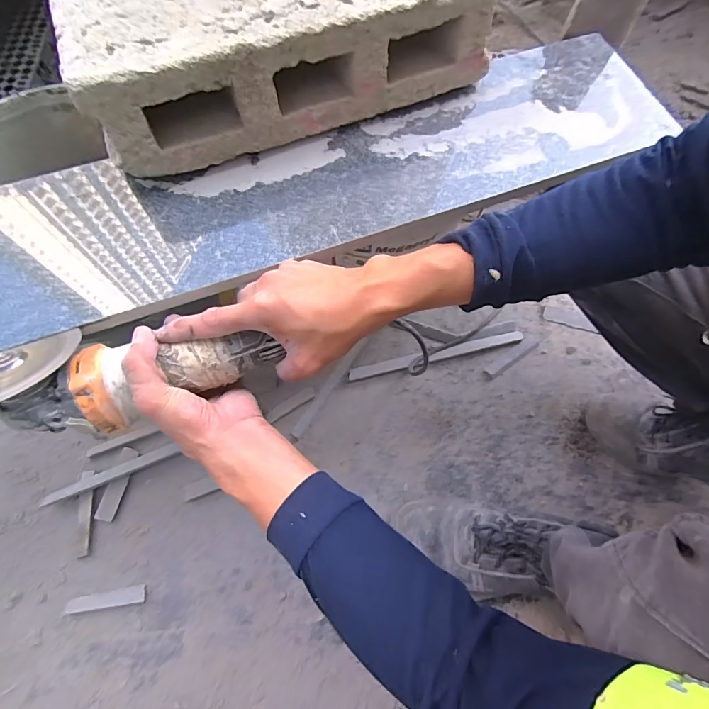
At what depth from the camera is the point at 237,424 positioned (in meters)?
0.339

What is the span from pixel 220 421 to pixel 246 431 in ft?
0.072

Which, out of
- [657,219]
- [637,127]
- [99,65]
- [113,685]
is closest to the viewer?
[657,219]

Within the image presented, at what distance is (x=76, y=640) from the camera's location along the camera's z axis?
550 millimetres

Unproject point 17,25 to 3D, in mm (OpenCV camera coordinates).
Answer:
(-691, -673, 838)

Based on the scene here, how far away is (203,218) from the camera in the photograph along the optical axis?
391 millimetres

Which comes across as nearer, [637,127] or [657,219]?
[657,219]

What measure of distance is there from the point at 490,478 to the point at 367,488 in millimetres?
192

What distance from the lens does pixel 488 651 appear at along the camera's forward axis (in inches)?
9.97

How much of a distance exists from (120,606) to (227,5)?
0.717 metres

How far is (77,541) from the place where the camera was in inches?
23.23

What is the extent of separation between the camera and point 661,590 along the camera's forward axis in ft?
0.674

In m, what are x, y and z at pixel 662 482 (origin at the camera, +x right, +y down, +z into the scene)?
(0.479, 0.199, 0.636)

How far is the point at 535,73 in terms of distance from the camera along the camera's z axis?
0.473 metres

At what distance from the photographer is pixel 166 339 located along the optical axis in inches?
13.37

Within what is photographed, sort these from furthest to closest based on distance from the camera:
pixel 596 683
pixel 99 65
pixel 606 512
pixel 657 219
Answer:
pixel 606 512, pixel 99 65, pixel 657 219, pixel 596 683

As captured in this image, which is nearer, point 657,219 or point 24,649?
point 657,219

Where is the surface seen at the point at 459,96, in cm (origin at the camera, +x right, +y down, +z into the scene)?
(11.7, -28.8, 45.6)

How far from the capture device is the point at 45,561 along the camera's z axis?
0.585 m

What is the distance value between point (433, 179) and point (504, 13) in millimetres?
1000

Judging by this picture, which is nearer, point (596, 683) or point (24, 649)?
point (596, 683)

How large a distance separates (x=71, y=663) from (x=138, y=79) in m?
0.691

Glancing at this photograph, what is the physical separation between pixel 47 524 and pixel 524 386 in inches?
30.30
